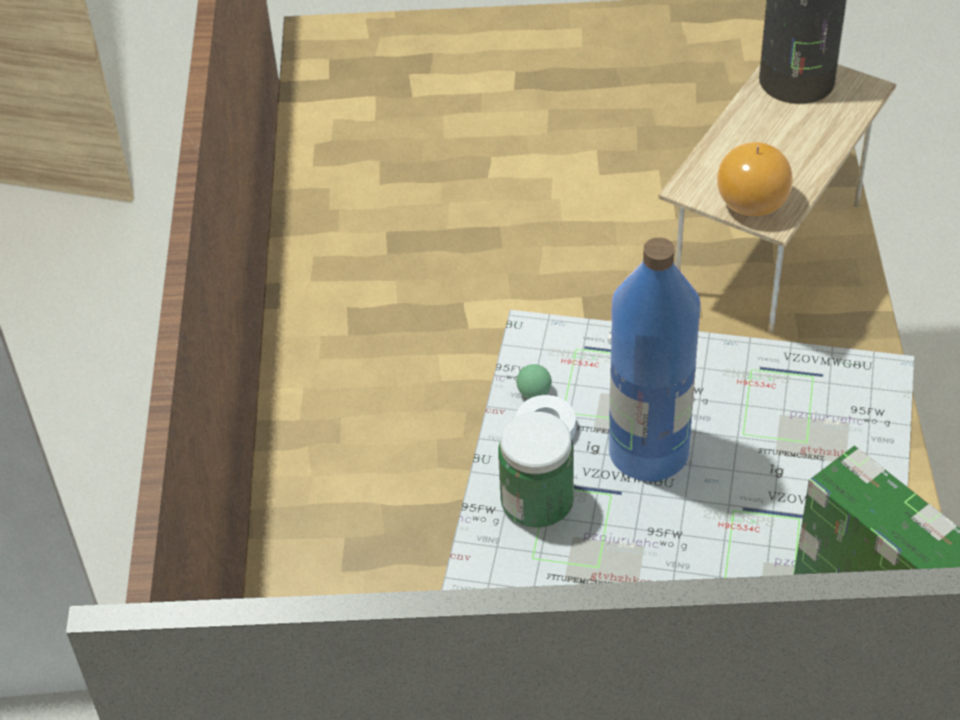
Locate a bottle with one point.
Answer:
(653, 366)

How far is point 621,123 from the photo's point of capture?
235.0 cm

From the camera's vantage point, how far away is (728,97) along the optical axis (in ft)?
7.794

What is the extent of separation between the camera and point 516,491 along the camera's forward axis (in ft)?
6.201

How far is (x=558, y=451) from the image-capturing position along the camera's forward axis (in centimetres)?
186.3

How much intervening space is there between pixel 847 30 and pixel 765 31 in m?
1.910

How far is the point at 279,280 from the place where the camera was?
7.185 feet

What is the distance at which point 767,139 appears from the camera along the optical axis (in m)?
2.060

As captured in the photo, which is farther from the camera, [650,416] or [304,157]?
[304,157]

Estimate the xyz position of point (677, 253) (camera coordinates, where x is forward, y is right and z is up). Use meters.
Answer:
(2.099, 0.226, 0.122)

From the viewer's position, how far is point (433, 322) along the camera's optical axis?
2.136 metres

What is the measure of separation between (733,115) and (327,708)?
1.052 metres

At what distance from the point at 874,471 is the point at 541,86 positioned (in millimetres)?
884

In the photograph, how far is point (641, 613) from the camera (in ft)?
3.878

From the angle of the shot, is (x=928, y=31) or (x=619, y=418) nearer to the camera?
(x=619, y=418)

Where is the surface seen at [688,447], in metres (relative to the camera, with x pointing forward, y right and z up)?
(1.968, 0.224, -0.094)

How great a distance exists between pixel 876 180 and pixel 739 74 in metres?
1.257

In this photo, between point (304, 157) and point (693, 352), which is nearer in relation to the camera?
point (693, 352)
